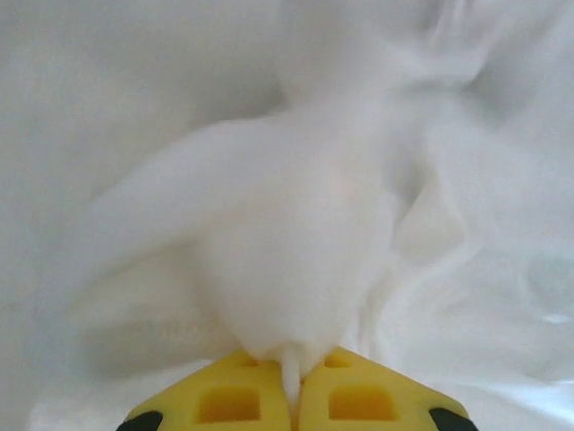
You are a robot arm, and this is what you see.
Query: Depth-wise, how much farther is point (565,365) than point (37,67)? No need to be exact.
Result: Roughly 3 inches.
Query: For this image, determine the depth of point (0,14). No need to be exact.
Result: Roughly 8 inches.
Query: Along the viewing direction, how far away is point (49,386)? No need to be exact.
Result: Roughly 8 inches.
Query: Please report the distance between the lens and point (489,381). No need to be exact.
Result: Roughly 11 inches.
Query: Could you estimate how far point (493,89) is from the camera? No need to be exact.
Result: Roughly 11 inches.
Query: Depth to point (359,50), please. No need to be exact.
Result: Roughly 10 inches.
